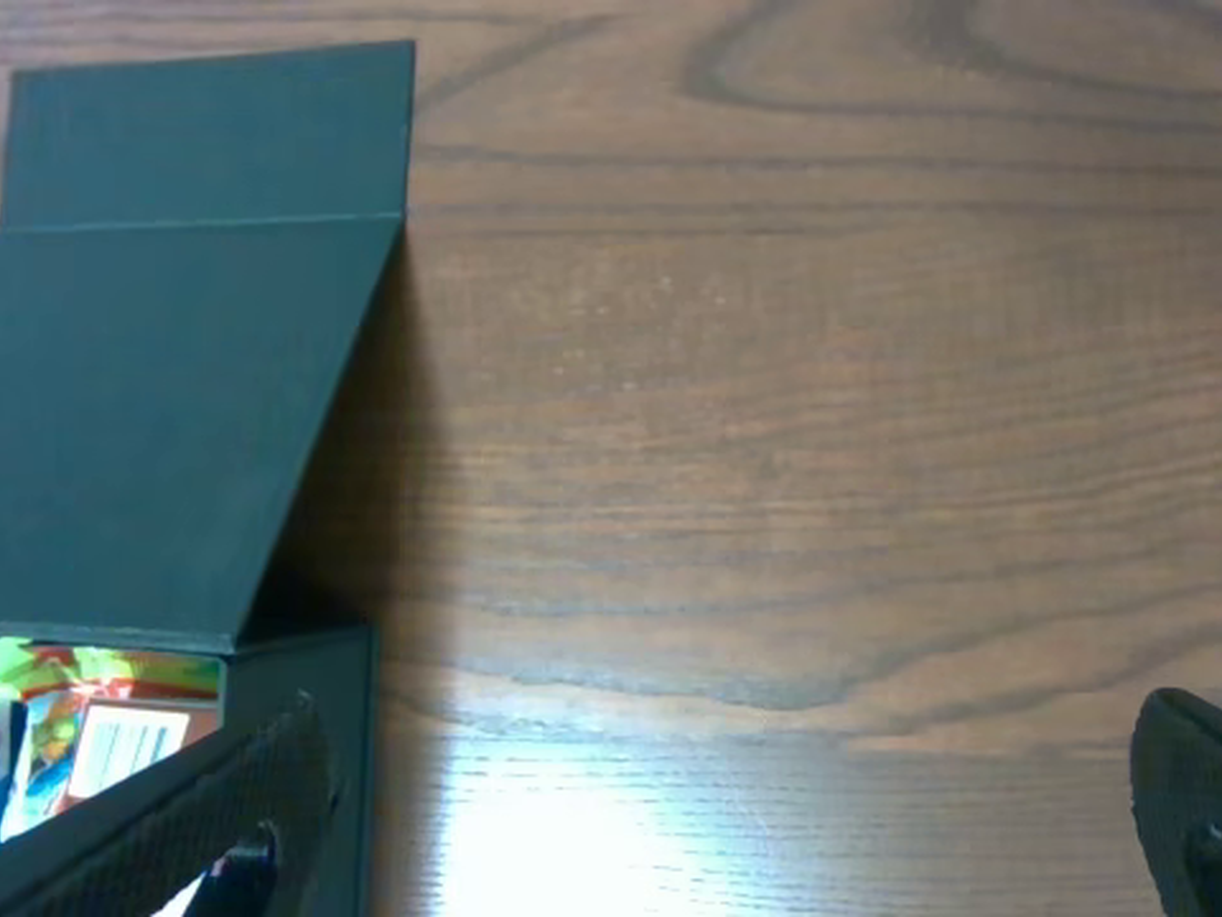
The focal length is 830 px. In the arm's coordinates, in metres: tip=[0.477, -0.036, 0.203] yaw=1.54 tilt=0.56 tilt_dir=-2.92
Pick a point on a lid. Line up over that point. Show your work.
Lid: pixel (133, 345)
Spot straight below the gripper: (809, 616)
Offset right in the picture ≈ -0.264 m
Offset up in the picture ≈ 0.102 m
Picture right, in the arm's axes = (cos(yaw), sin(yaw)) = (cos(1.54), sin(1.54)) = (0.031, 1.000)
Picture up, in the arm's axes = (-sin(yaw), cos(yaw)) = (-1.000, 0.031)
Move = offset right · picture right + offset up · picture up = -0.264 · (0.031, 1.000) + 0.102 · (-1.000, 0.031) = (-0.110, -0.261) m
New position = tip + move = (0.477, -0.036) + (-0.110, -0.261) = (0.367, -0.297) m
Distance to move = √((-0.110)² + (-0.261)²) = 0.283 m
Lined up to begin with (within 0.02 m)? 0.283 ≥ 0.02, so no
